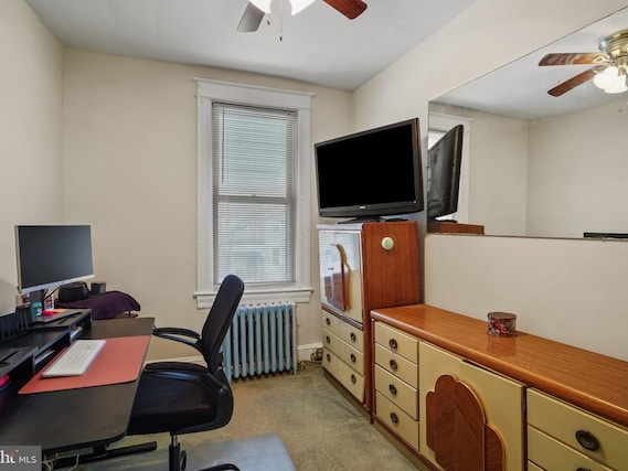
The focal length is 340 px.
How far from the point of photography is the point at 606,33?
144 centimetres

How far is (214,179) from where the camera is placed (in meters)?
3.14

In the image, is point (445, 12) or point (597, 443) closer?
point (597, 443)

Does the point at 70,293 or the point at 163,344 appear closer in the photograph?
the point at 70,293

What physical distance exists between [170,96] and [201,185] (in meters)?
0.79

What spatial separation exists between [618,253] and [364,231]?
1296 mm

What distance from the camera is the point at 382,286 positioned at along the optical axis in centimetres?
238

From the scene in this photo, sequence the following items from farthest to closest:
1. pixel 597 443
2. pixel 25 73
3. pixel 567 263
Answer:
pixel 25 73 → pixel 567 263 → pixel 597 443

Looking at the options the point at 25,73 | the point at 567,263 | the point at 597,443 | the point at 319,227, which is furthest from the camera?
the point at 319,227

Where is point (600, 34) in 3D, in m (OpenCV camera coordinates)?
(1.23, -0.86, 1.46)

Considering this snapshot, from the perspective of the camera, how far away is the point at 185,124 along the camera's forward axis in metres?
3.00

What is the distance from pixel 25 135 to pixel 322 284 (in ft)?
7.40

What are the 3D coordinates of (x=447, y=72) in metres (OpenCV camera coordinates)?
(0.90, -1.10, 2.32)

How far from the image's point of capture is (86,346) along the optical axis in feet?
5.41

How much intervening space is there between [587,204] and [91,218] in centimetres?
323

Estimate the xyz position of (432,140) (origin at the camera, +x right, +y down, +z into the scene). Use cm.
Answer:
(85, -68, 246)

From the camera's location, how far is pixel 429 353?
1.78 metres

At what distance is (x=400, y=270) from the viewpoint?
2.43 metres

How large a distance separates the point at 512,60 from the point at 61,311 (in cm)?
283

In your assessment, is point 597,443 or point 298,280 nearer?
point 597,443

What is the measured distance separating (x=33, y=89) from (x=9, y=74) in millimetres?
293

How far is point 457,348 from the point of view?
1.61 metres

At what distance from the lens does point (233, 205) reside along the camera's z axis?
126 inches
